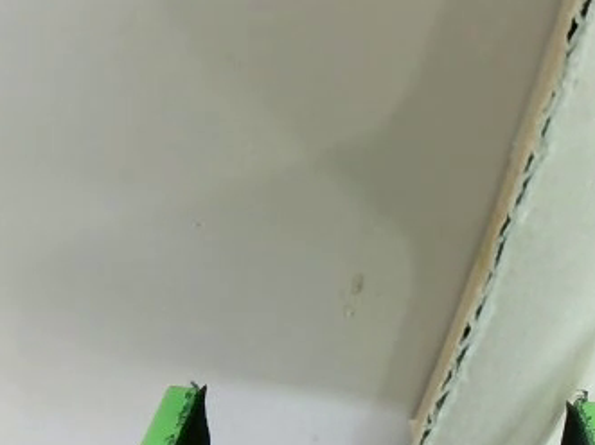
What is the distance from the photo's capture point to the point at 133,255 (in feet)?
0.870

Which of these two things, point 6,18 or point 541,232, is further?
point 6,18

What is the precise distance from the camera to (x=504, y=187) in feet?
0.865

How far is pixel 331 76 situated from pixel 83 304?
14.2cm

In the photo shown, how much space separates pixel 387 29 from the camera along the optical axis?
0.235m

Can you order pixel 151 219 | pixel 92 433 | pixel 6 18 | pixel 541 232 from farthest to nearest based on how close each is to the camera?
pixel 92 433 > pixel 151 219 > pixel 6 18 > pixel 541 232

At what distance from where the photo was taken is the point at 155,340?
0.928 ft

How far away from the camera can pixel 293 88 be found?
0.242m

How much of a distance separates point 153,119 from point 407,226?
112mm

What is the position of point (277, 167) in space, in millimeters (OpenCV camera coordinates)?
(-8, -21, 255)

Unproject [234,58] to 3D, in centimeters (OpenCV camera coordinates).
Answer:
(-2.3, -6.1, 23.5)

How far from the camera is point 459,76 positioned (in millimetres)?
244

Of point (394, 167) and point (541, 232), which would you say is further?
point (394, 167)

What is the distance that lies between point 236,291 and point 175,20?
115 millimetres

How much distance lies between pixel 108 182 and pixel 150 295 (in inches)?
2.10

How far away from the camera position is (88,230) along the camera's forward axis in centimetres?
25.9

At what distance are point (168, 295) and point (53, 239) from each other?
0.178 feet

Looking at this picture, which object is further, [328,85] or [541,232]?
[328,85]

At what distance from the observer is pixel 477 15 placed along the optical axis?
0.235 m

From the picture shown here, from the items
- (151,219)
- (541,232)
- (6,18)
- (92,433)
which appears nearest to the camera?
(541,232)

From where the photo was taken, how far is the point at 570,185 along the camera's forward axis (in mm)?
104

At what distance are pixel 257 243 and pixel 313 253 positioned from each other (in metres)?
0.024

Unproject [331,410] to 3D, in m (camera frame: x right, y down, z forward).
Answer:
(0.016, 0.091, 0.307)
